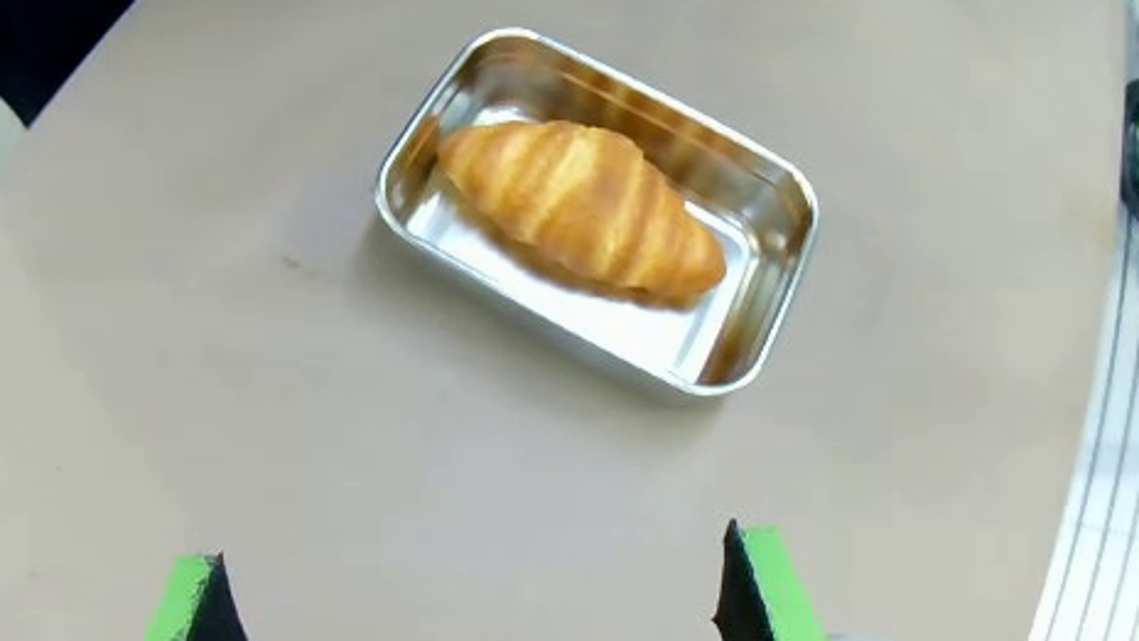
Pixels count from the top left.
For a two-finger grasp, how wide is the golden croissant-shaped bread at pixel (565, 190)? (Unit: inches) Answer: Somewhere near 2.7 in.
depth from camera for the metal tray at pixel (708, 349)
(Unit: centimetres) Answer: The camera is 42.0 cm from the metal tray at pixel (708, 349).
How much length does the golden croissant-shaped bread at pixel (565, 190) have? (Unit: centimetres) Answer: Estimated 13.2 cm.
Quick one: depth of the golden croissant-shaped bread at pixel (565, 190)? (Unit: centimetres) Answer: About 40.3 cm from the camera.
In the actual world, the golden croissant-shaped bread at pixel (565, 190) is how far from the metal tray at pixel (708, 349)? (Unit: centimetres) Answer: I get 10.4 cm.
